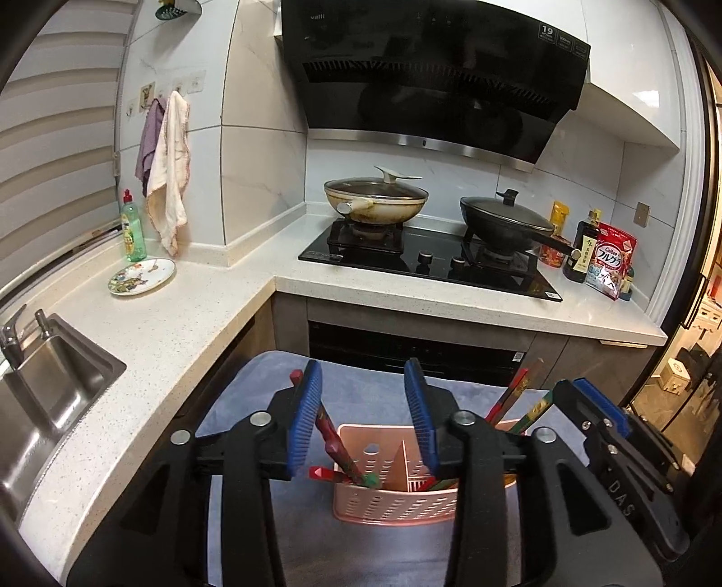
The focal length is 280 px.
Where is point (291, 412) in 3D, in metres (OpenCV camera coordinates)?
(-0.023, 0.040, 0.085)

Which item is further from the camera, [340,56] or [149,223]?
[149,223]

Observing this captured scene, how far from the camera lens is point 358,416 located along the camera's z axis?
389mm

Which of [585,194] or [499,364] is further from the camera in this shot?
[585,194]

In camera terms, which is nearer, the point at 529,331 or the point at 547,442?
the point at 547,442

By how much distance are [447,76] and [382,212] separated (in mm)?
490

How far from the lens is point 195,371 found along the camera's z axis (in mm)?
370

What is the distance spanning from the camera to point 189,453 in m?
0.061

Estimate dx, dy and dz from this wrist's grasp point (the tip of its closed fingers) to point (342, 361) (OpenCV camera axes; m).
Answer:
(-0.053, 0.153, 0.617)

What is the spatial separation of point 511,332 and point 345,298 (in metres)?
0.421

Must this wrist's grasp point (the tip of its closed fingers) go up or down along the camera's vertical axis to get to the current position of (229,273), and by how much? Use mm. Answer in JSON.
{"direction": "up", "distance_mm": 83}

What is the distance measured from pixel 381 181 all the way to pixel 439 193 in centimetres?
36.3

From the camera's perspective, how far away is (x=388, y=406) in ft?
1.351

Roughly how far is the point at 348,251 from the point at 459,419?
2.400 ft

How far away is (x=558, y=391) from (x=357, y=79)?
3.150ft

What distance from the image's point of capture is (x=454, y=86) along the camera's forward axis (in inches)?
26.00

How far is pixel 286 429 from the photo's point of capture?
0.250 feet

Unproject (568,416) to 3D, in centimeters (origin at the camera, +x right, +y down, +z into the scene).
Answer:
(12.2, 7.3, 11.9)

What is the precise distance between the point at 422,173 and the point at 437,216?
189 mm

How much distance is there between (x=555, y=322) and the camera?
1.873ft

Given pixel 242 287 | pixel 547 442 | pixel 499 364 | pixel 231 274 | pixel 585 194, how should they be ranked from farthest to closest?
pixel 585 194, pixel 499 364, pixel 231 274, pixel 242 287, pixel 547 442

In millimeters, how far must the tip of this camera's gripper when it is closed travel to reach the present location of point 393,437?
146

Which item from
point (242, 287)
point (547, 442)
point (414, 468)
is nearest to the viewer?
point (547, 442)

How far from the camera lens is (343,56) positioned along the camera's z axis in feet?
1.897

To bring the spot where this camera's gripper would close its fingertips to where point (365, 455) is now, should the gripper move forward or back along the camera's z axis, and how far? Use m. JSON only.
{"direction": "forward", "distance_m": 0.116}

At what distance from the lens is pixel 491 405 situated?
0.419m

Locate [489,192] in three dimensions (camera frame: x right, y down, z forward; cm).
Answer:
(51.7, -40.8, 99.2)
